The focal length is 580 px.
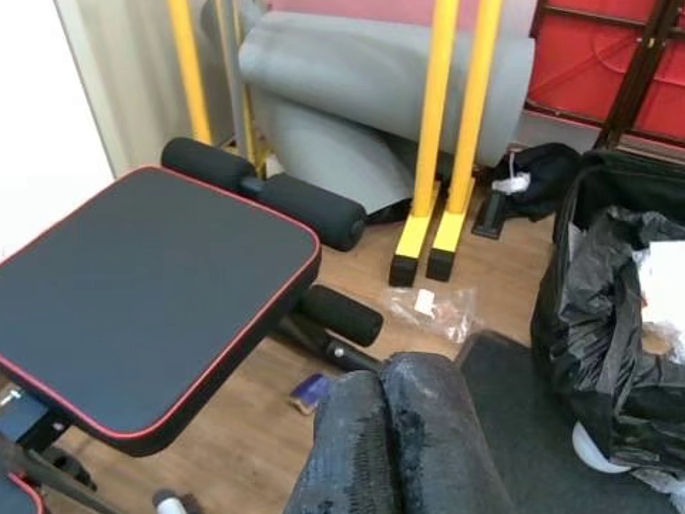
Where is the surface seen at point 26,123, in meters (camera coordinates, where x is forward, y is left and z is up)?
(0.894, 0.481, 0.204)

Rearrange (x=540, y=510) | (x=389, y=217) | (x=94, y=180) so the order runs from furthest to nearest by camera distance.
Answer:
(x=389, y=217) → (x=94, y=180) → (x=540, y=510)

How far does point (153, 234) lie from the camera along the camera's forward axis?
610 mm

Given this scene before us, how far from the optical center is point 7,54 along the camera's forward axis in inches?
33.15

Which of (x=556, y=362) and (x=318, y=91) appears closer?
(x=556, y=362)

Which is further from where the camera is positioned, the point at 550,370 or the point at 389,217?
the point at 389,217

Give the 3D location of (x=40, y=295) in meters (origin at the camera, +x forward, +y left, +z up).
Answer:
(0.550, 0.287, -0.037)

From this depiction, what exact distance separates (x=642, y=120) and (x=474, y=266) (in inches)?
17.33

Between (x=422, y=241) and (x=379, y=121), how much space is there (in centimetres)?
24.6

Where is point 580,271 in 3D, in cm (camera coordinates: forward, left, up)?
(86.9, -36.2, -2.1)

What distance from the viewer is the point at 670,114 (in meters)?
1.119

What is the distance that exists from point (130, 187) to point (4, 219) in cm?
37.1

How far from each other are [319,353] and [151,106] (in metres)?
0.641

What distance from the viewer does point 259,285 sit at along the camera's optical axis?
0.551m

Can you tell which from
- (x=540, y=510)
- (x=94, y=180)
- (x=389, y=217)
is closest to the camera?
(x=540, y=510)

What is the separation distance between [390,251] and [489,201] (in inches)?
9.64

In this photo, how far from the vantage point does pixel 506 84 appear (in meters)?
1.075

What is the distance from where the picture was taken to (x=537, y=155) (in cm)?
127.8

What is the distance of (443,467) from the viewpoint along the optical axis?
6.9cm

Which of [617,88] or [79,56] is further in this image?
[617,88]

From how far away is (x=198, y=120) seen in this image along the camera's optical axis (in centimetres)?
118.1

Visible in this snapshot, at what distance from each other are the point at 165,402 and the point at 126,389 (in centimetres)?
3.8

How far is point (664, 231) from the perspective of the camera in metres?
0.952
